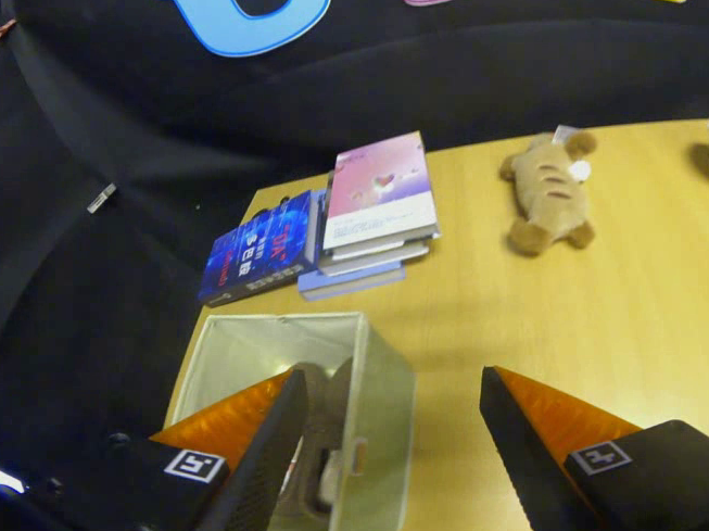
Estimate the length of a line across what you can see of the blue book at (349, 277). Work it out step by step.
Physical size: about 17.0 cm
Endpoints: (298, 288), (404, 267)
Size in pixels = sqrt((404 - 298)^2 + (288 - 267)^2) = 108 px
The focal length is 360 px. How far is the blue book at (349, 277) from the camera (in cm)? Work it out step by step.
Depth = focal length * physical size / size in pixels = 360 * 17.0 / 108 = 56.7 cm
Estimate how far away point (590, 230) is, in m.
0.442
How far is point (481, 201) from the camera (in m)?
0.597
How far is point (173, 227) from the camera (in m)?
0.942
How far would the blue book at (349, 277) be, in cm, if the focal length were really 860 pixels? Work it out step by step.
Depth = focal length * physical size / size in pixels = 860 * 17.0 / 108 = 135.4 cm
